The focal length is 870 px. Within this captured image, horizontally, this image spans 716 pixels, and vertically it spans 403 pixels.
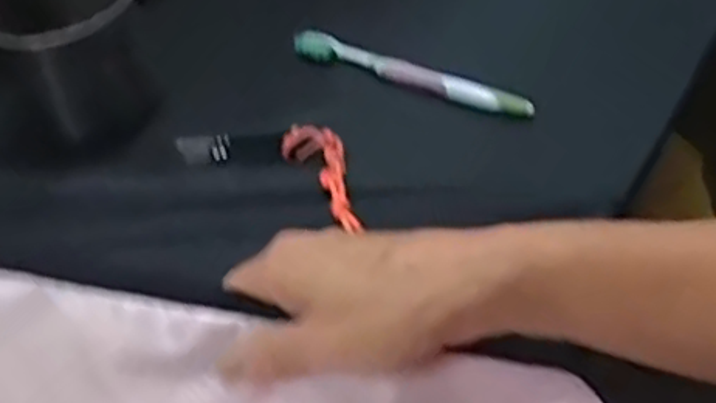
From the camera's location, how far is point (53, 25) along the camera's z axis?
0.599m

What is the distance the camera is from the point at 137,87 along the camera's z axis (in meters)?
0.592

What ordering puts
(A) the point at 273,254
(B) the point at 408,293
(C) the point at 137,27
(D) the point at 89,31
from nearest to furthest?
1. (B) the point at 408,293
2. (A) the point at 273,254
3. (D) the point at 89,31
4. (C) the point at 137,27

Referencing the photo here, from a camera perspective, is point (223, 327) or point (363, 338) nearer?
point (363, 338)

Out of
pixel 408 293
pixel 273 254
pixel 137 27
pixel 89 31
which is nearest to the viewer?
pixel 408 293

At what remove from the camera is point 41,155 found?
0.597 metres

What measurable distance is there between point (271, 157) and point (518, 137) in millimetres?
171

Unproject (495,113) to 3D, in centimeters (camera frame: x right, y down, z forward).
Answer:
(9.4, -6.0, 59.4)

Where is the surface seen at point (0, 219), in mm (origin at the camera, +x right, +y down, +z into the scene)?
(-229, 11, 567)

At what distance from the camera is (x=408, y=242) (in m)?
0.344

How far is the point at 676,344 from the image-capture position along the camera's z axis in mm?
333

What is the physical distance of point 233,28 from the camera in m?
1.078

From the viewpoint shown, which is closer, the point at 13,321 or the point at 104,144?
the point at 13,321

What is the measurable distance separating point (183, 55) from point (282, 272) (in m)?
0.784

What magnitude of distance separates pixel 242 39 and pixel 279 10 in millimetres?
60

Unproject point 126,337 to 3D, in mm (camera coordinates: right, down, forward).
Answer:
(-104, 61, 395)

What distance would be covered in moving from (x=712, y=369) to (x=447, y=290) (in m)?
0.110

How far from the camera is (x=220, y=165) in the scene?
1.924 feet

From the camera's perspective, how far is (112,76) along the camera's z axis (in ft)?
1.897

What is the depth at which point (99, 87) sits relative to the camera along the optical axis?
584 mm

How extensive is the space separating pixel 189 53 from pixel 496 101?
1.972 ft

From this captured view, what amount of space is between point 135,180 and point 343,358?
0.280 metres

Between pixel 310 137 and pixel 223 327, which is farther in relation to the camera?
pixel 310 137
